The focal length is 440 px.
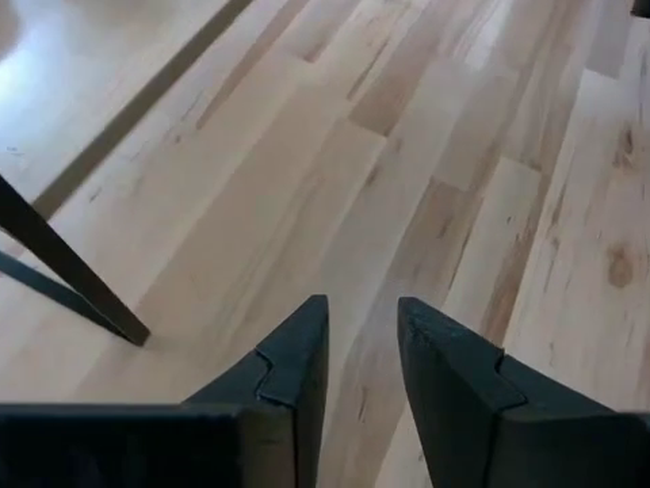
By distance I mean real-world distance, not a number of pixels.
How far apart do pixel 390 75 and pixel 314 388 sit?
37.2 cm

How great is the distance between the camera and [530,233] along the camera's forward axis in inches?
13.02

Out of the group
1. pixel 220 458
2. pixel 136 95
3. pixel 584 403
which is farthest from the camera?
pixel 136 95

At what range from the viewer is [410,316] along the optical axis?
94 mm

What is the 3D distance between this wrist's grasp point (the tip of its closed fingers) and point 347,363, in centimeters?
17.4

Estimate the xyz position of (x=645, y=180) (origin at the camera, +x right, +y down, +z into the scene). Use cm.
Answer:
(26.8, -5.3, 36.5)

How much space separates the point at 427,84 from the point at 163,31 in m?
0.271

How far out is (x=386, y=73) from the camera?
1.309ft

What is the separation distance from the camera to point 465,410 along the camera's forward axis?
2.63 inches

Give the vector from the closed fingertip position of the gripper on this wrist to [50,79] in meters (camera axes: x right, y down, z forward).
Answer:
(-0.116, -0.084, 0.059)

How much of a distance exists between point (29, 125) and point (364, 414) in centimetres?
22.0

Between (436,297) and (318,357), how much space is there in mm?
233

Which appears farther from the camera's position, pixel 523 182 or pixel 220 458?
pixel 523 182

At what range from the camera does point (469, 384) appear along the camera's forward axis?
0.065 m

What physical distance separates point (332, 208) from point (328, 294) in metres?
0.069

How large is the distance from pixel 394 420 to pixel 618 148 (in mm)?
309

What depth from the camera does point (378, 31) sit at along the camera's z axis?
42.6 cm

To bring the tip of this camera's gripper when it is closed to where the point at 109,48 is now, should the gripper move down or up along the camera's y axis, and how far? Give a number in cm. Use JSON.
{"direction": "up", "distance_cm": 10.0}

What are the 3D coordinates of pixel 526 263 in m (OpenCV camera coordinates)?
(0.146, 0.014, 0.318)

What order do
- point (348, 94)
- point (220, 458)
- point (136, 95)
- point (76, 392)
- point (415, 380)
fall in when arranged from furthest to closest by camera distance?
point (348, 94) > point (76, 392) > point (136, 95) > point (415, 380) > point (220, 458)

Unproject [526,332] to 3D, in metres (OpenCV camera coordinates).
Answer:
(0.135, 0.060, 0.293)

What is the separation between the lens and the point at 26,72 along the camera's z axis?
0.168 m

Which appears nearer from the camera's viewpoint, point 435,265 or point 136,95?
point 136,95

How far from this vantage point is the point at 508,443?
55 mm

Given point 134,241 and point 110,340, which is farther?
point 134,241

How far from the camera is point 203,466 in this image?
36 mm

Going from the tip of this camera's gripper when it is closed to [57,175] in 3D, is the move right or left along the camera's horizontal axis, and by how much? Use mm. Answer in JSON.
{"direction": "left", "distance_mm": 101}
